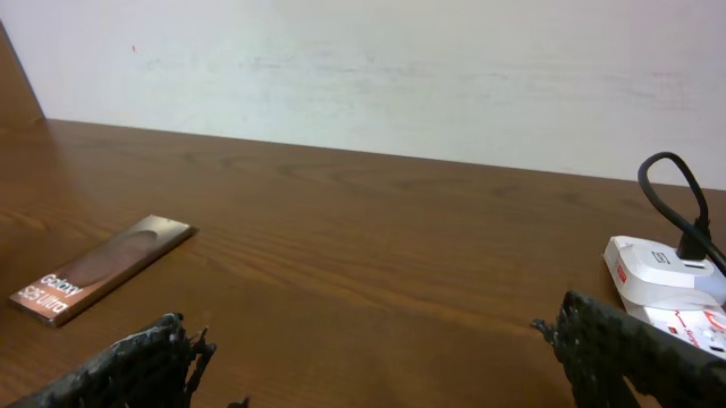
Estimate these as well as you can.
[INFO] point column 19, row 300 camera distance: 33.2 centimeters
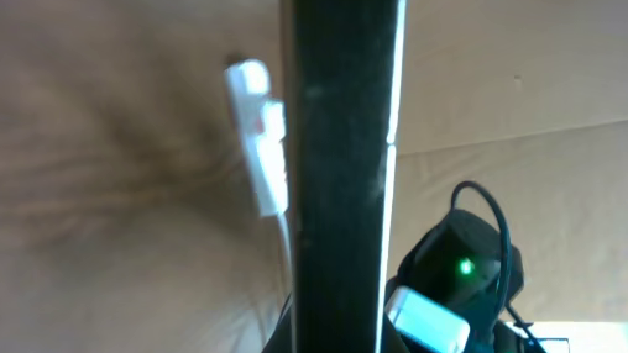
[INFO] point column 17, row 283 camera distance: 28.6 centimeters
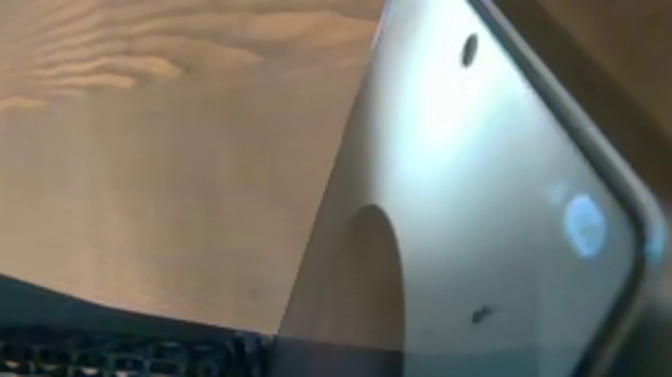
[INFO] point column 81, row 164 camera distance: 53.8 centimeters
